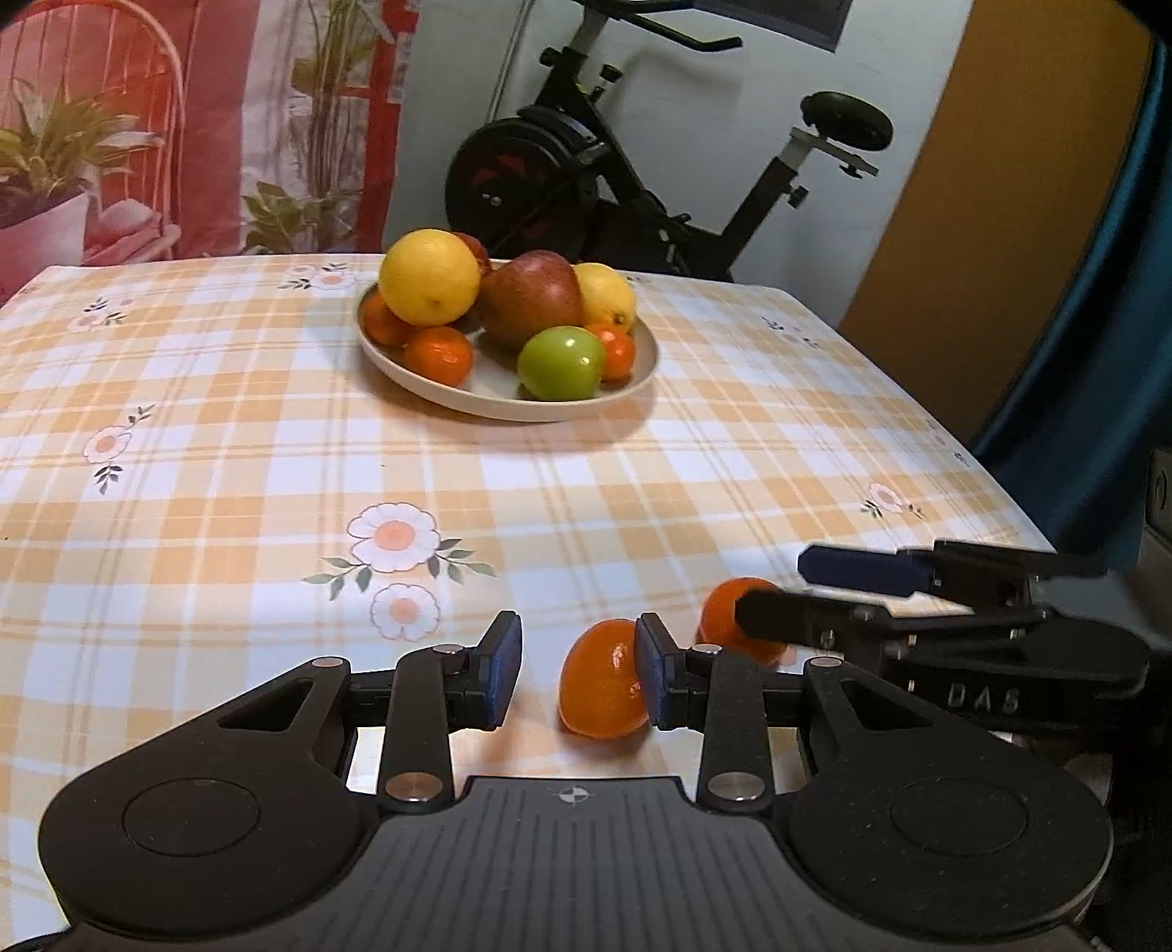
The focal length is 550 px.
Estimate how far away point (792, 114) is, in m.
1.076
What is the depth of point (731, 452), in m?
0.330
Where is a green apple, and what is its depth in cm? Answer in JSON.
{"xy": [559, 365], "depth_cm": 28.8}
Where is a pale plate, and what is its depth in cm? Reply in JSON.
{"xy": [490, 378], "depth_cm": 32.0}
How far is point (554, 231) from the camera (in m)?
1.297
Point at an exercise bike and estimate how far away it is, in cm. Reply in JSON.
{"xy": [522, 180], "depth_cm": 123.3}
